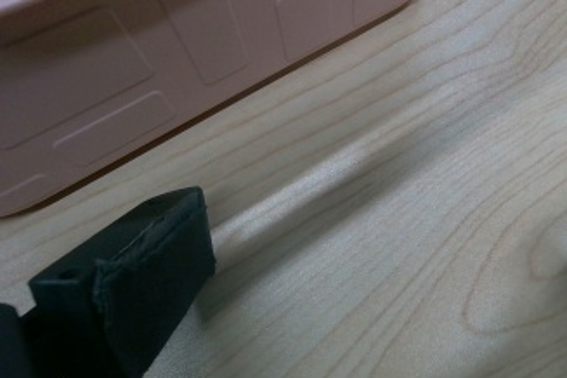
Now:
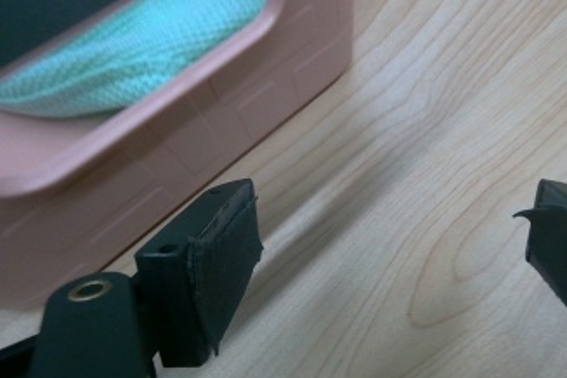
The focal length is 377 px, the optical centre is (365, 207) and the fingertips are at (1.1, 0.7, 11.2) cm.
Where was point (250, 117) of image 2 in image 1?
[291, 24]
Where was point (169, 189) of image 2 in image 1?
[170, 97]
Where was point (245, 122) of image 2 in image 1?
[283, 30]
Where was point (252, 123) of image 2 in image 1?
[292, 36]
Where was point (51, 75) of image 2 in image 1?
out of view
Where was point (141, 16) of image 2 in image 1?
out of view
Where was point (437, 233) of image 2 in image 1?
[513, 212]
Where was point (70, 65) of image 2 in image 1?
out of view
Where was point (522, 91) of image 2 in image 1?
out of view
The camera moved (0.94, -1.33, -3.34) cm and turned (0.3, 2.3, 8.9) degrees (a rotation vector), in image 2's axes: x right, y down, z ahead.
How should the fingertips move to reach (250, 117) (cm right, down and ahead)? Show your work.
Match in image 1: (291, 24)
Lens distortion: small
With the camera's turn undone = (291, 24) rotated by (-0.3, -2.3, -8.9) degrees = (248, 39)
Parallax in y = 39 - 117 = -78 px
Pixels from centre = 39 - 207 = -168 px
Depth = (focal length * move down - pixels from centre * move ahead) / parallax = (377 * (-1.33) - (-168) * (-3.34)) / (-78) = (-501.41 - 561.12) / (-78) = -1062.53 / (-78) = 13.6 cm
Right of the camera = (x - centre x) * depth / focal length = (250 - 365) * 13.6 / 377 = -4.1 cm
Down from the camera = (y - centre y) * depth / focal length = (117 - 207) * 13.6 / 377 = -3.2 cm
From the fingertips = (right, down, depth) - fingertips = (-4.1, -3.2, 13.6) - (1.1, 0.7, 11.2) = (-5.2, -3.9, 2.4) cm
If I closed now, would that point be between the fingertips? no
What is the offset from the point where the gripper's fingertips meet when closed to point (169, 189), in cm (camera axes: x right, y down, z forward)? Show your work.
Match in image 1: (170, 97)
Lens distortion: small
With the camera's turn undone = (170, 97) rotated by (-0.3, -2.3, -8.9) degrees = (136, 130)
Parallax in y = 130 - 189 = -59 px
Pixels from centre = 130 - 207 = -77 px
Depth = (focal length * move down - pixels from centre * move ahead) / parallax = (377 * (-1.33) - (-77) * (-3.34)) / (-59) = (-501.41 - 257.18) / (-59) = -758.59 / (-59) = 12.9 cm
Right of the camera = (x - centre x) * depth / focal length = (169 - 365) * 12.9 / 377 = -6.7 cm
Down from the camera = (y - centre y) * depth / focal length = (189 - 207) * 12.9 / 377 = -0.6 cm
From the fingertips = (right, down, depth) - fingertips = (-6.7, -0.6, 12.9) - (1.1, 0.7, 11.2) = (-7.8, -1.3, 1.7) cm
If I closed now, would that point be between the fingertips? no
